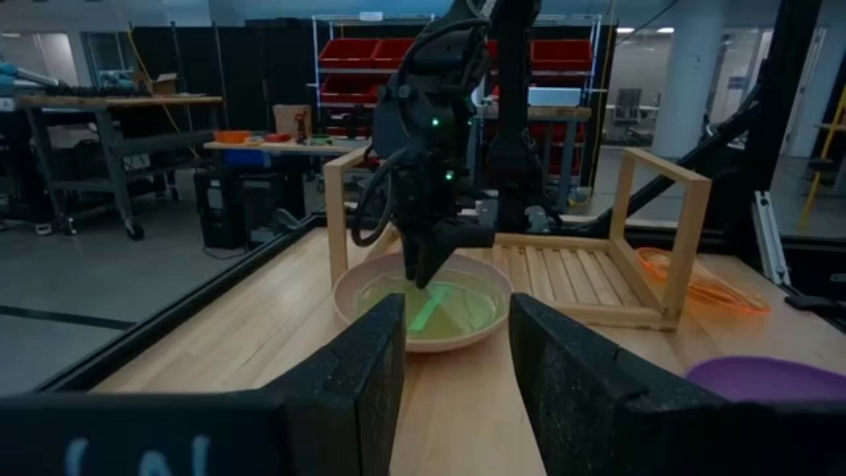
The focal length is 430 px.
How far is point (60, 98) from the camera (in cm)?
312.0
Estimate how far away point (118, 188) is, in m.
3.346
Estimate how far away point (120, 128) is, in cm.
350.9
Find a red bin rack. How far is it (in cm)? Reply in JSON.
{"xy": [348, 52], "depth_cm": 323.9}
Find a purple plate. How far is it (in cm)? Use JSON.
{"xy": [762, 378], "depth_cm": 36.8}
